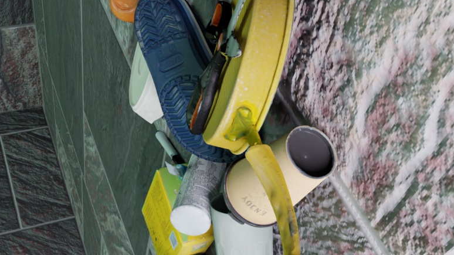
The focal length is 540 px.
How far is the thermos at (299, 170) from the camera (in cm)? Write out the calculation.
Opposite edges: (232, 216), (325, 134)
Physical size parallel to the image plane ≈ 14.1 cm
Size in the image = √((325 - 232)² + (216 - 134)²) = 124 px
Distance = focal length × physical size / size in the image = 540 × 14.1 / 124 = 61.4 cm
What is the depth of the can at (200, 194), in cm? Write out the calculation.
Opposite edges: (206, 160), (185, 235)
Physical size parallel to the image plane ≈ 11.5 cm
Size in the image = √((206 - 185)² + (235 - 160)²) = 78 px
Distance = focal length × physical size / size in the image = 540 × 11.5 / 78 = 79.6 cm
